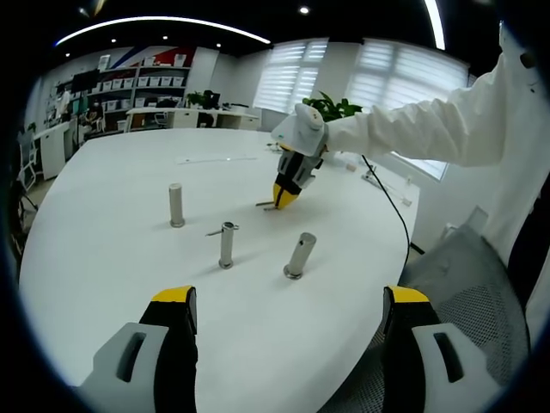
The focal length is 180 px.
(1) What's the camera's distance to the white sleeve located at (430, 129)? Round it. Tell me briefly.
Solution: The camera is 0.2 m from the white sleeve located at (430, 129).
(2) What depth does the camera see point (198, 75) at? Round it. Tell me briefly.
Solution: 3.5 m.
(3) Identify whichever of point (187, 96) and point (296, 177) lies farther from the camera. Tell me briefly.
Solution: That would be point (187, 96).
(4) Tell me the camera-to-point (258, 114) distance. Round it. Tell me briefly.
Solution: It's roughly 3.5 m from the lens.
